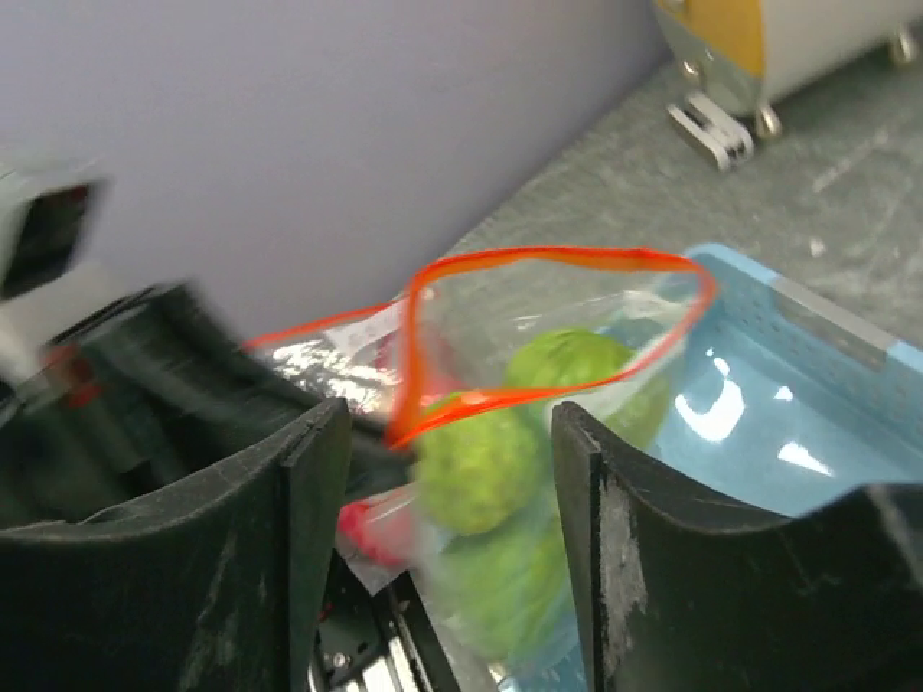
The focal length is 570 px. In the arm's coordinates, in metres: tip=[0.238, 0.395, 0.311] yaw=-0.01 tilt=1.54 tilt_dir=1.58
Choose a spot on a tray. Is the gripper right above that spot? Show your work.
Tray: pixel (785, 413)
Where the gripper would land: (700, 621)
Offset right in the image ≈ 0.088 m
Offset up in the image ≈ 0.126 m
Image right, in the arm's axes = (cos(yaw), sin(yaw)) = (cos(-0.01), sin(-0.01)) = (1.000, -0.010)
Image up, in the arm's axes = (-sin(yaw), cos(yaw)) = (0.010, 1.000)
Move = offset right × image right + offset up × image up = 0.088 × (1.000, -0.010) + 0.126 × (0.010, 1.000) = (0.089, 0.125) m
Target = tip + move = (0.238, 0.395) + (0.089, 0.125) = (0.327, 0.520) m
Distance to move = √(0.089² + 0.125²) = 0.153 m
Lined up (within 0.02 m)? 0.153 ≥ 0.02, so no
